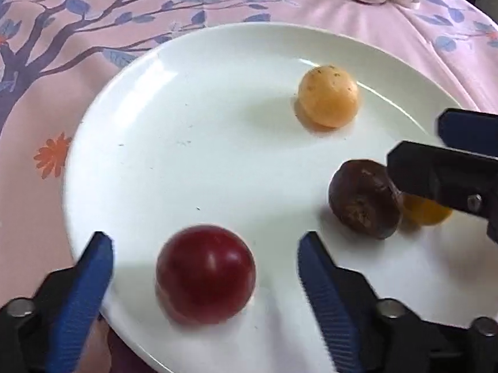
Q1. Which way does the red tomato at column 204, row 271 have to go in the picture to reach the white plate at column 195, row 133? Up or down?
A1. up

Q2. The red tomato at column 204, row 271 is the target. Does the white plate at column 195, row 133 need to go farther from the camera or closer to it to reach it? Answer with one word.
A2. closer

Q3. With an aperture of 0.7 inches, is the gripper wide enough for the red tomato at column 204, row 271?
A3. No.

